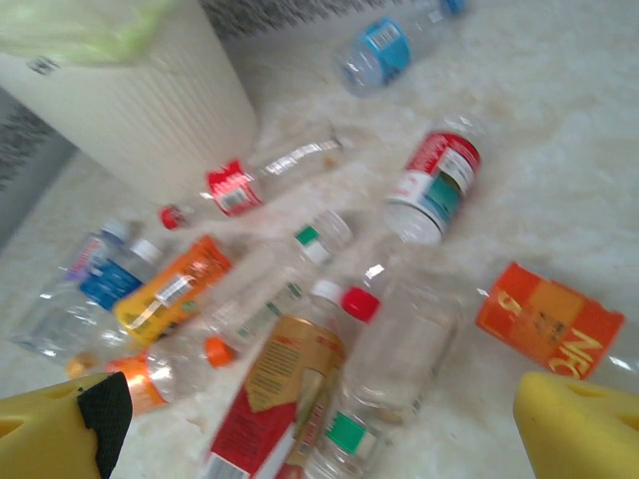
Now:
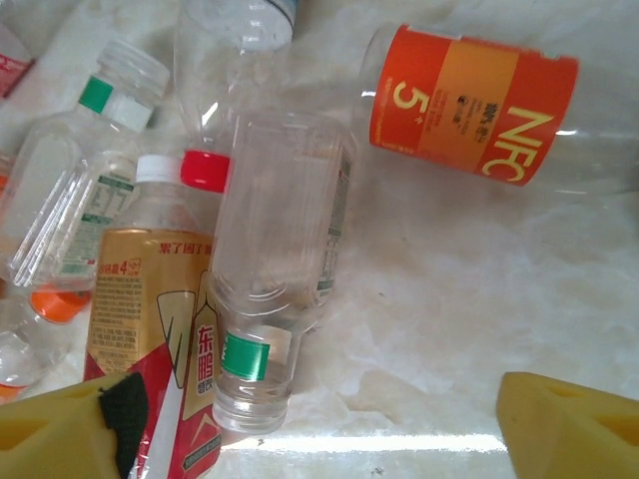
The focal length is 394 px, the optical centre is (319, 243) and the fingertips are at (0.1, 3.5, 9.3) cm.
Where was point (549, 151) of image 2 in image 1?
[597, 366]
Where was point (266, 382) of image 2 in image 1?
[353, 459]
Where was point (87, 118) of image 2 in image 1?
[286, 245]
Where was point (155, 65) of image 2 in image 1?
[345, 229]
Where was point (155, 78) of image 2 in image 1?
[342, 236]
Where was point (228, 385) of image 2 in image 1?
[326, 449]
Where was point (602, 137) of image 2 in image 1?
out of view
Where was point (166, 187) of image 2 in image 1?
[329, 303]
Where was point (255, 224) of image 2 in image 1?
[377, 349]
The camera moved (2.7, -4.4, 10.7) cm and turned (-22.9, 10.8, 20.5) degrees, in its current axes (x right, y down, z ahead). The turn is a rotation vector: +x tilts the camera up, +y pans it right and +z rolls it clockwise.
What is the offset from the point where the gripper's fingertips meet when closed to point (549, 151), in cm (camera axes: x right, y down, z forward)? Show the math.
Same point in image 1: (597, 366)
Lens distortion: small
Without the rotation = (597, 366) rotated by (22.9, -10.8, -20.5) degrees = (495, 122)
Parallax in x = 495 − 549 = -54 px
Pixels from centre = 495 − 319 = 176 px
Depth = (focal length × move right − pixels from centre × move ahead) ÷ parallax = (394 × 2.7 − 176 × 10.7) ÷ (-54) = (1063.8 − 1883.2) ÷ (-54) = -819.4 ÷ (-54) = 15.2 cm
Right of the camera = (x − centre x) × depth ÷ focal length = (549 − 319) × 15.2 ÷ 394 = 8.9 cm
Down from the camera = (y − centre y) × depth ÷ focal length = (151 − 243) × 15.2 ÷ 394 = -3.5 cm
From the fingertips = (right, down, depth) − fingertips = (8.9, -3.5, 15.2) − (0.1, 3.5, 9.3) = (8.8, -7.0, 5.9) cm
Would closing now pinch that exact spot? no
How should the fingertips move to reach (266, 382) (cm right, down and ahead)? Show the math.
Same point in image 1: (353, 459)
Lens distortion: small
Without the rotation = (353, 459) rotated by (22.9, -10.8, -20.5) degrees = (318, 275)
Parallax in y = 275 − 382 = -107 px
Pixels from centre = 275 − 243 = 32 px
Depth = (focal length × move down − pixels from centre × move ahead) ÷ parallax = (394 × (-4.4) − 32 × 10.7) ÷ (-107) = (-1733.6 − 342.4) ÷ (-107) = -2076 ÷ (-107) = 19.4 cm
Right of the camera = (x − centre x) × depth ÷ focal length = (266 − 319) × 19.4 ÷ 394 = -2.6 cm
Down from the camera = (y − centre y) × depth ÷ focal length = (382 − 243) × 19.4 ÷ 394 = 6.8 cm
From the fingertips = (right, down, depth) − fingertips = (-2.6, 6.8, 19.4) − (0.1, 3.5, 9.3) = (-2.7, 3.3, 10.1) cm
Would closing now pinch that exact spot? no
